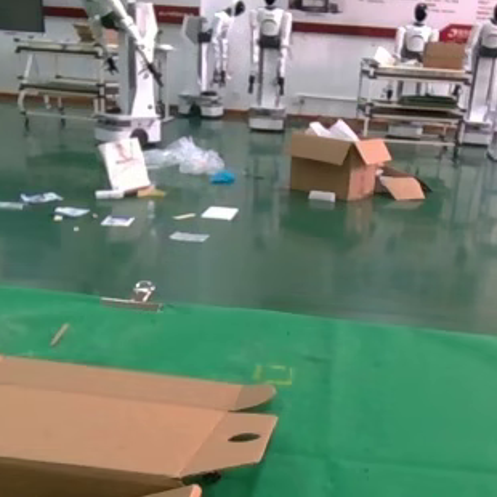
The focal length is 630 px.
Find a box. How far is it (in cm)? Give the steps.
Location: (335, 165)
Opposite edges: (291, 163), (376, 171)
Size in pixels = √((376 - 291)² + (171 - 163)²) = 85 px
Actual size ≈ 56.0 cm
Distance from the camera = focal length · actual size / size in pixels = 630 · 56.0 / 85 = 415.1 cm
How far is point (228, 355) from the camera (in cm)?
66.4
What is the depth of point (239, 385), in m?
0.603
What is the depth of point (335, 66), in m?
5.630
